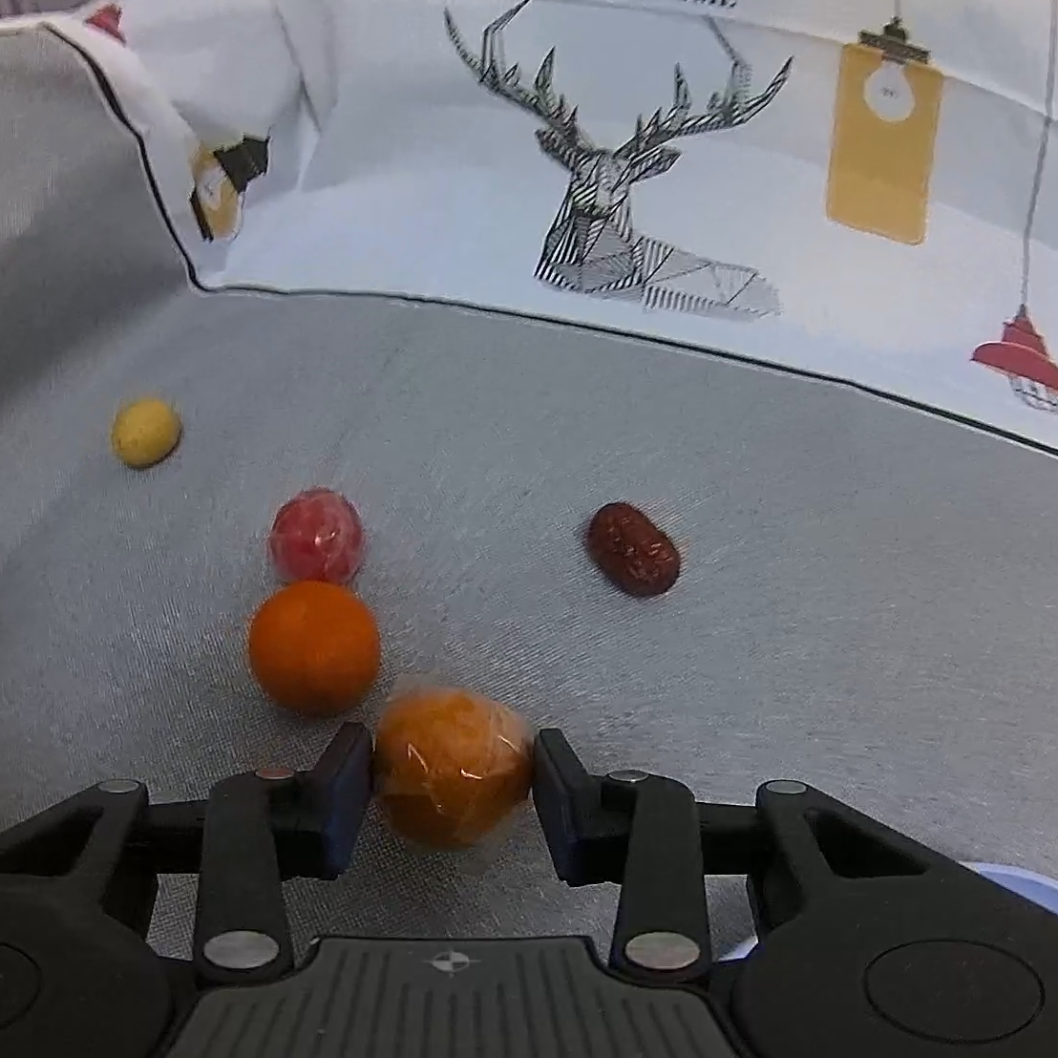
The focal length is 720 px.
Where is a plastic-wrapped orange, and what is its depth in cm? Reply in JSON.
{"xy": [452, 751], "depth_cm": 13.4}
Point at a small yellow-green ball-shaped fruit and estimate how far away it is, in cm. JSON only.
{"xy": [144, 433], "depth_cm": 25.2}
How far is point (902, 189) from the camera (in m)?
0.288
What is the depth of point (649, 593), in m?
0.214
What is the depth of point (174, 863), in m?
0.086
